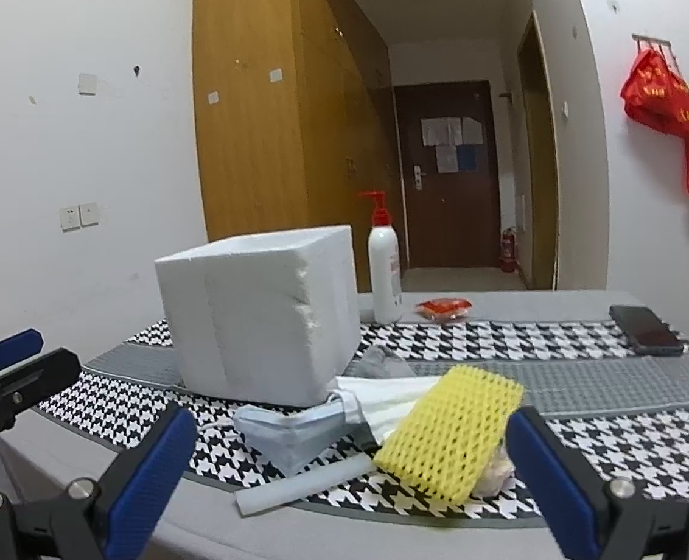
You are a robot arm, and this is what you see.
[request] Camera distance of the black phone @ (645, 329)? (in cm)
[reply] 37.8 centimeters
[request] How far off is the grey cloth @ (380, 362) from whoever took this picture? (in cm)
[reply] 39.8 centimeters
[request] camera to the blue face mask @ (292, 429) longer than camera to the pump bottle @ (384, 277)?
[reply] Nope
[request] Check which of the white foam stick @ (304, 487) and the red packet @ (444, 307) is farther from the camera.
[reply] The red packet
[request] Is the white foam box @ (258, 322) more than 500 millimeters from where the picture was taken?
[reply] Nope
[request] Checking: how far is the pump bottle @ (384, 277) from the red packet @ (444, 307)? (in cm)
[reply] 9.8 centimeters
